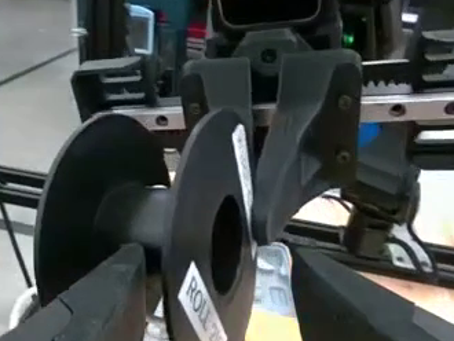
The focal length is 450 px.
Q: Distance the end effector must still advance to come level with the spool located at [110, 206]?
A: About 1.0 cm
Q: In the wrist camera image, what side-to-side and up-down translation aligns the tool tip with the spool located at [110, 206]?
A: 2.9 cm to the left, then 1.1 cm up
